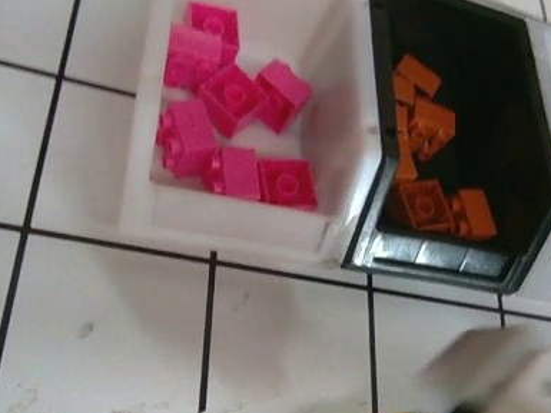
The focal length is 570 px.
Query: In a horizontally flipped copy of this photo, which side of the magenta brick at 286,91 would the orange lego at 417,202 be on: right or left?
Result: Left.
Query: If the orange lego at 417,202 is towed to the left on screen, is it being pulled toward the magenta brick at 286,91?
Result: Yes.
